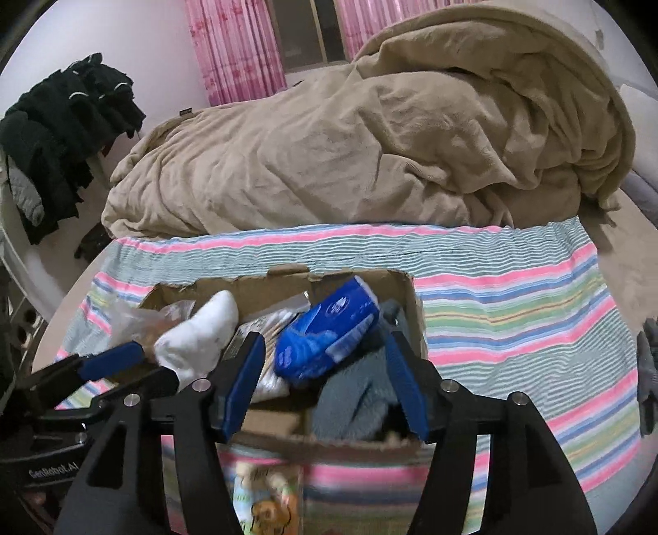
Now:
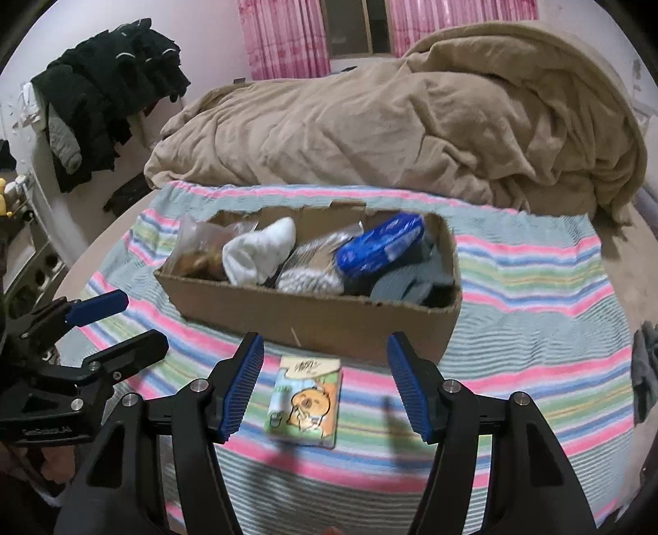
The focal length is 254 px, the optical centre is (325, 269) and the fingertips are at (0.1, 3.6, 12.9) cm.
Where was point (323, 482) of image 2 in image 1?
out of view
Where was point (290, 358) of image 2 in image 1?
[244, 465]
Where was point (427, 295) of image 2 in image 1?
[380, 424]
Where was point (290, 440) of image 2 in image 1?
out of view
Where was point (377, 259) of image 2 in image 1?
[319, 363]
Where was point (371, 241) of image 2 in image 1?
[311, 335]
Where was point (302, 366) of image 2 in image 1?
[256, 475]
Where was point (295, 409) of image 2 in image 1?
[256, 519]
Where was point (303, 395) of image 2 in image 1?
[262, 505]
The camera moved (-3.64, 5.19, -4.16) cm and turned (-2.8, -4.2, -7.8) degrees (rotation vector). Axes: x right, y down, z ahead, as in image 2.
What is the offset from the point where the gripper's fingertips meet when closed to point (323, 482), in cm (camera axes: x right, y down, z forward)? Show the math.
Same point in image 1: out of view, so can't triangulate
Depth by eye ≈ 12.8 cm
Right of the camera ≈ -0.1 cm
Down from the camera ≈ 14.5 cm
Offset = (right, down, depth) - fingertips = (-0.1, 14.5, 12.8) - (0.1, 3.6, 12.9) = (-0.2, 10.9, -0.1) cm
Between the fingers? no
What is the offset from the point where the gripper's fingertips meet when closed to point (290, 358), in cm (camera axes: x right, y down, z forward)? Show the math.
Same point in image 1: (244, 465)
Lens distortion: too large to triangulate
Depth by eye ≈ 18.0 cm
Right of the camera ≈ -2.6 cm
Down from the camera ≈ 6.6 cm
Offset = (right, down, depth) - fingertips = (-2.6, 6.6, 18.0) - (0.1, 3.6, 12.9) = (-2.7, 3.0, 5.1) cm
Between the fingers? no
